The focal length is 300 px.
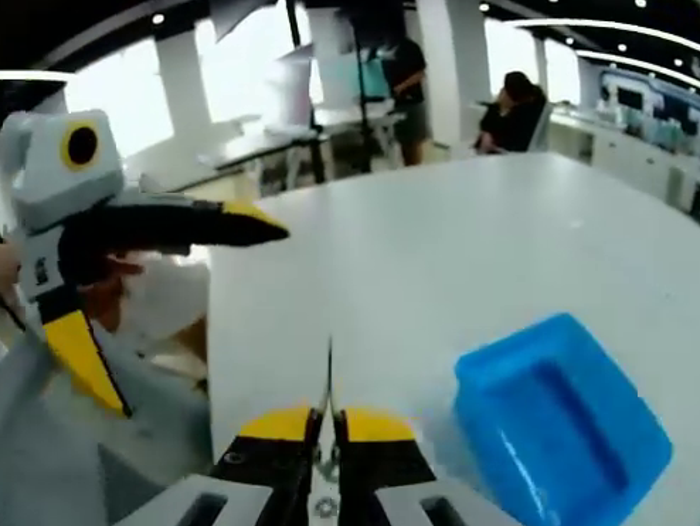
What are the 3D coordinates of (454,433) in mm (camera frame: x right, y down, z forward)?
(82, 129, 194)

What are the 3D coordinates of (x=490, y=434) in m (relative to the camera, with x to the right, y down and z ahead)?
(0.093, 0.109, 0.155)

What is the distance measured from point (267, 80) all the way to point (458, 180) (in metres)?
0.689

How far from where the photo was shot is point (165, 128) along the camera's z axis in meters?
3.130

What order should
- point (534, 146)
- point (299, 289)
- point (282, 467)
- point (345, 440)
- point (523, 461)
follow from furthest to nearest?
point (534, 146), point (299, 289), point (523, 461), point (345, 440), point (282, 467)

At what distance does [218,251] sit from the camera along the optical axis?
476 millimetres

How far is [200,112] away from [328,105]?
1.748 metres

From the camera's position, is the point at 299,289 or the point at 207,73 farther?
the point at 207,73

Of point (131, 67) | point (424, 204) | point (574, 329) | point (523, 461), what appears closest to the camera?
point (523, 461)

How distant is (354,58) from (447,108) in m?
2.406

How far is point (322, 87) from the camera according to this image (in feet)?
11.843

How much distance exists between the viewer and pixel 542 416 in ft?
0.608

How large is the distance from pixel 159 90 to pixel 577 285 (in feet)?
14.329

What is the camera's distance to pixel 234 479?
52 millimetres

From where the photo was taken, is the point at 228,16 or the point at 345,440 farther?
the point at 228,16

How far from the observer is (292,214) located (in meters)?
0.573

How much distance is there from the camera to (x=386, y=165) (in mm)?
2382

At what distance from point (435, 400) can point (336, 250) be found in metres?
0.269

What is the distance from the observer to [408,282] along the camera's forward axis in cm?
35.8

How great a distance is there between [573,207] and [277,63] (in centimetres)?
87.5

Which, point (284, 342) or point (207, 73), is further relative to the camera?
point (207, 73)

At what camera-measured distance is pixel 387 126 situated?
223.5 cm

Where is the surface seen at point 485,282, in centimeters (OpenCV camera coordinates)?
(16.6, 2.4, 34.2)
